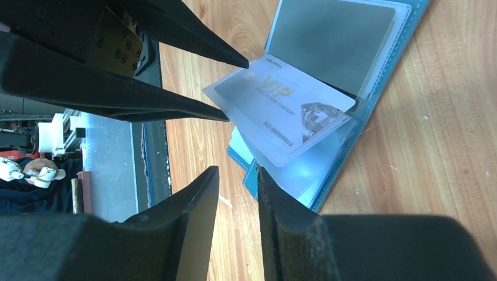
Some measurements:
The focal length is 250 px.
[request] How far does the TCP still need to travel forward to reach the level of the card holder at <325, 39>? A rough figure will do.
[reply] 3 in
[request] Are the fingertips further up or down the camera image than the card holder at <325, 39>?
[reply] down
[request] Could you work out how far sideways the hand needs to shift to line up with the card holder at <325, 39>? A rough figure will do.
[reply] right by 2 in
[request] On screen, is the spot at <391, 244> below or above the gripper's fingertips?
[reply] below
